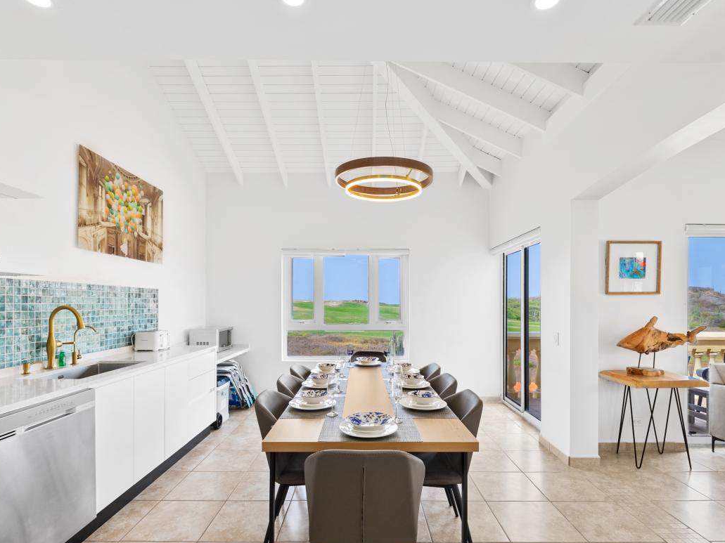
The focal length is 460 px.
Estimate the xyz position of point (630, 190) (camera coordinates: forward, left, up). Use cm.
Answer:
(435, -249, 74)

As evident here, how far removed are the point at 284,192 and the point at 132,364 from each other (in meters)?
3.45

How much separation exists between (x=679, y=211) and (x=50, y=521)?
5.27 m

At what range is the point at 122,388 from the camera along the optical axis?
295cm

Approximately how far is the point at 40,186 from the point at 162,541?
8.05 ft

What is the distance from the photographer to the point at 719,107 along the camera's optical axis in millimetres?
2257

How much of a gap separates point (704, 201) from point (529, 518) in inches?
134

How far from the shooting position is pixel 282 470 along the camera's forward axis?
240 centimetres

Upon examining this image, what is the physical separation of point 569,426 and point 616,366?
86 centimetres

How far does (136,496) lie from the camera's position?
10.4 ft

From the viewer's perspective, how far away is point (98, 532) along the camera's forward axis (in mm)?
2667

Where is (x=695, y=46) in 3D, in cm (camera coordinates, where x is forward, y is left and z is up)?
(212, -148, 99)

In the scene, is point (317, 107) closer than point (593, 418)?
No

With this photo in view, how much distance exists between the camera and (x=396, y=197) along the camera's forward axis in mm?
3998

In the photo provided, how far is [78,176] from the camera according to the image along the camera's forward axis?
3.63 metres

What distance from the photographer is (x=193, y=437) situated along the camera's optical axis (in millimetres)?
4092

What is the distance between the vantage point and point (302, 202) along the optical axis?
6.30 m

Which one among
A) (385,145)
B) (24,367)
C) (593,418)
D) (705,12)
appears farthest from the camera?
(385,145)

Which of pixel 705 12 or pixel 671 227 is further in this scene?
pixel 671 227

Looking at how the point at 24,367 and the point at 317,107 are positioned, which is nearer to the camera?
the point at 24,367

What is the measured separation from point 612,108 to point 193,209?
4.67 m

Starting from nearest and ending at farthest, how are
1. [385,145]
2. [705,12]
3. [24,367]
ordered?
[705,12] < [24,367] < [385,145]

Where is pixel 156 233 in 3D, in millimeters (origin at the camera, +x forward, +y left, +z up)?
(4779, 2120, 374)
